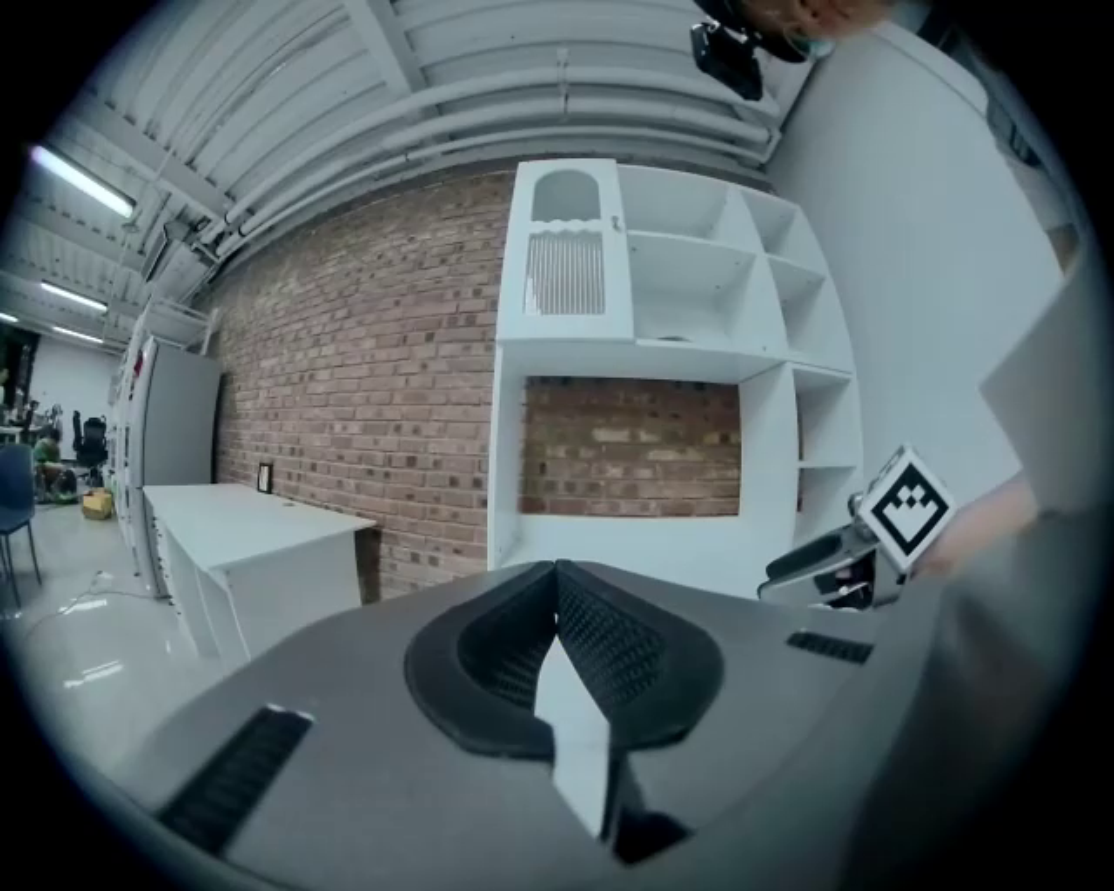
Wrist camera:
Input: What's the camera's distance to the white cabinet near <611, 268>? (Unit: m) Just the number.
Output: 0.54
